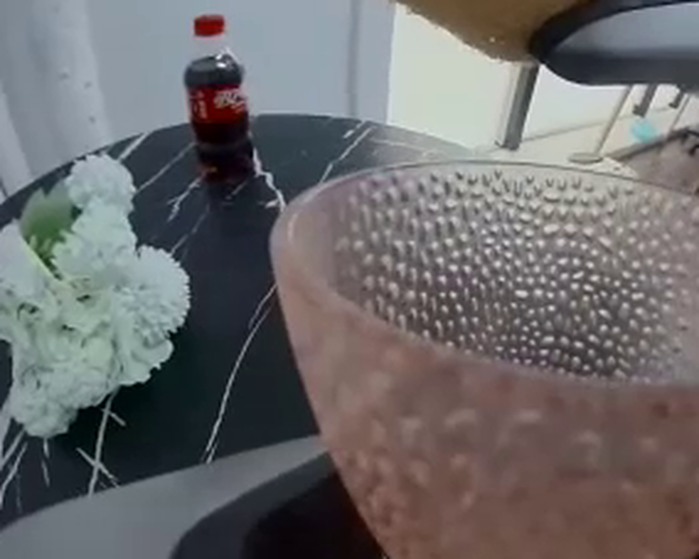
Q1. Determine whether the spot at pixel [276, 405] is positioned at a distance of less than 36cm from the camera. Write 1 for yes and 0 for no.
A1. 1

Q2. Estimate the extra distance from the camera to the spot at pixel [387, 45] compared with the spot at pixel [220, 289].
A2. 52.3cm

Q3. Which is nearer to the camera, would you say: the spot at pixel [633, 112] or the spot at pixel [523, 153]?
A3. the spot at pixel [523, 153]

Q4. How far is it from the spot at pixel [220, 289] over to the spot at pixel [387, 45]?
A4. 79.5cm

Q5. From where this photo was taken, how far away is the spot at pixel [555, 131]?
A5. 189.2cm

